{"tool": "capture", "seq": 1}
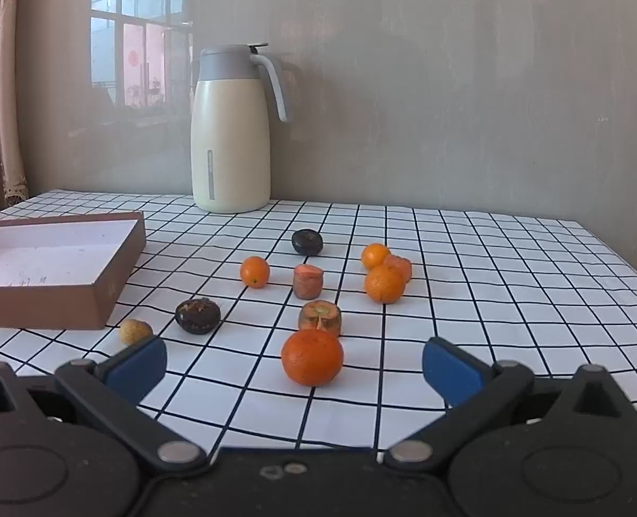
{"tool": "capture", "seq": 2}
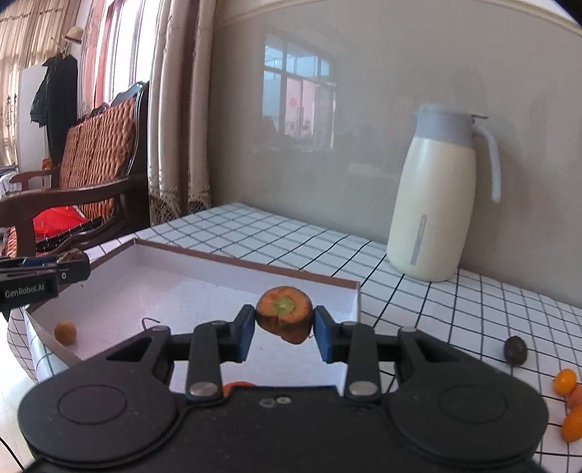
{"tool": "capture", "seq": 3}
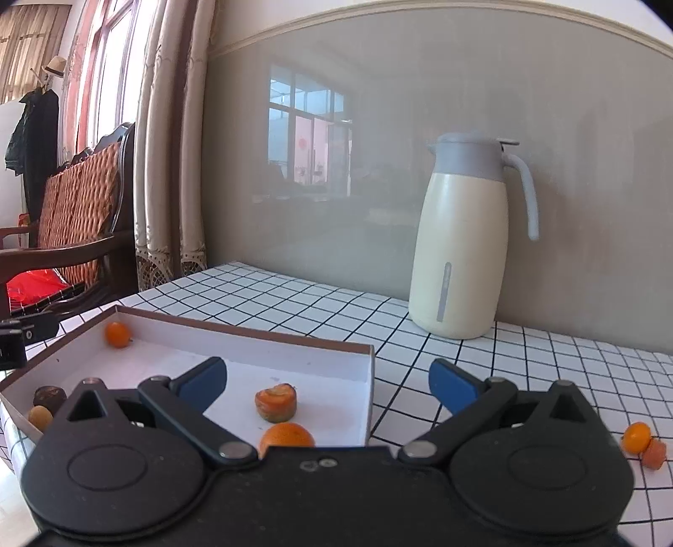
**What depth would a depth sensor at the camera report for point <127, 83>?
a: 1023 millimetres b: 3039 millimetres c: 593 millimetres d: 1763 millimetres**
a

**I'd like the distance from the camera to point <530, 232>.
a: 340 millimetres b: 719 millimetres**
a

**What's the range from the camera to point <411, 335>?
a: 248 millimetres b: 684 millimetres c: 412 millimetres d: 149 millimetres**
c

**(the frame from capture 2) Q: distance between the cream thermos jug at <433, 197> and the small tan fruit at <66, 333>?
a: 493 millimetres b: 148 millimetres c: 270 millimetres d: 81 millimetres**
a

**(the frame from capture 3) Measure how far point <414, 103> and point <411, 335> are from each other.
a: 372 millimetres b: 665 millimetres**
a

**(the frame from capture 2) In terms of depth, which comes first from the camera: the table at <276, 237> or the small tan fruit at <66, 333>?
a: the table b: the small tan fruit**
b

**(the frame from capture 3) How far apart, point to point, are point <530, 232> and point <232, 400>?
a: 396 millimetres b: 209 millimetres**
a

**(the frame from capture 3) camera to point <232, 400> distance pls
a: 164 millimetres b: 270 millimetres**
b

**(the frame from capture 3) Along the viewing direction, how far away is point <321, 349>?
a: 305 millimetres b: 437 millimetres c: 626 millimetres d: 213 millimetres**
a

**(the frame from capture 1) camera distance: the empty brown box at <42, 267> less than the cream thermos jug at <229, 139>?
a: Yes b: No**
a

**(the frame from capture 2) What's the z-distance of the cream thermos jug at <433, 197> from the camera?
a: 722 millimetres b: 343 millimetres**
b

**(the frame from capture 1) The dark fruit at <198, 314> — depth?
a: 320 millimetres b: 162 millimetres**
a

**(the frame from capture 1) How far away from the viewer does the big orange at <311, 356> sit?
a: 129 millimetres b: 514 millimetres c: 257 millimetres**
c

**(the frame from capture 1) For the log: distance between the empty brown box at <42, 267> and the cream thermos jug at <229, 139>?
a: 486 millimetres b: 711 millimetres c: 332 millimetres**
c

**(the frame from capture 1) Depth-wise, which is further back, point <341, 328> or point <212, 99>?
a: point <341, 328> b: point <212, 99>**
b

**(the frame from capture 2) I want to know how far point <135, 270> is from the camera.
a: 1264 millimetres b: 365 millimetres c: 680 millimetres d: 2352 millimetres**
b

